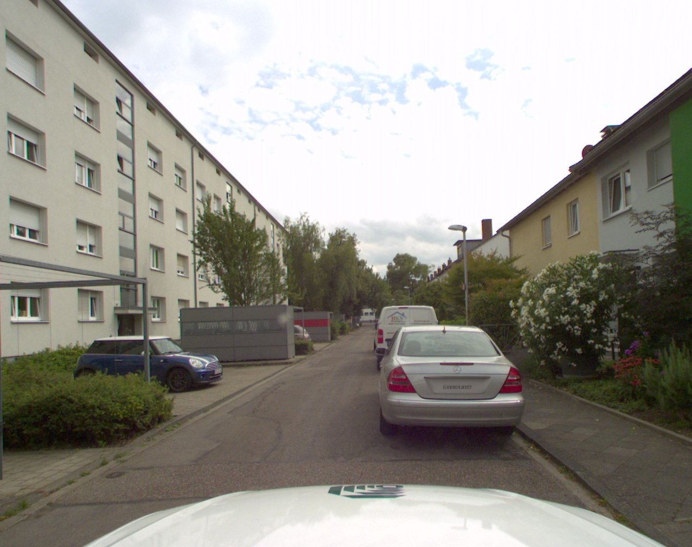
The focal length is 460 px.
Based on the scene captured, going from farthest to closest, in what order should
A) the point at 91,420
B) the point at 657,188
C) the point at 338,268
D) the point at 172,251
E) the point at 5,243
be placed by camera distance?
the point at 338,268 → the point at 172,251 → the point at 5,243 → the point at 657,188 → the point at 91,420

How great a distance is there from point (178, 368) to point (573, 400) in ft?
30.2

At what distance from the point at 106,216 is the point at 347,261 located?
97.5 feet

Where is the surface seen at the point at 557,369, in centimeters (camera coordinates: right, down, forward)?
(475, 215, 1002)

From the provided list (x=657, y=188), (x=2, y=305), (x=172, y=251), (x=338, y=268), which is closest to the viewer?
(x=2, y=305)

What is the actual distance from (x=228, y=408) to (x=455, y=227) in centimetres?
1004

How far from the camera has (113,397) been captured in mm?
6293

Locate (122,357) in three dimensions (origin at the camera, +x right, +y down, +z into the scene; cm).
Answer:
(-569, 213, 1167)

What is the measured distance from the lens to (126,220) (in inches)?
946

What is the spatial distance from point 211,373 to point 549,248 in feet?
45.6

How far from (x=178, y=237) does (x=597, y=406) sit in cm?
2671

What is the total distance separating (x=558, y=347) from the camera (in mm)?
8762

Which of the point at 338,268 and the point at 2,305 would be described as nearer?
the point at 2,305

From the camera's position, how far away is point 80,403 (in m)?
6.05

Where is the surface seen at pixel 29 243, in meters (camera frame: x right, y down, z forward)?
(-11.08, -0.98, 16.50)

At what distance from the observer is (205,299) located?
1284 inches

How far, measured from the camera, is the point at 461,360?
17.2ft

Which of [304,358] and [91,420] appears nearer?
[91,420]

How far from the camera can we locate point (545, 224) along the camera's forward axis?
63.1ft

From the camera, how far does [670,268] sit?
6923 millimetres

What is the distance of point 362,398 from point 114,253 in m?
17.3

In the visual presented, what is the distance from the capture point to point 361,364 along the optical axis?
15.6m
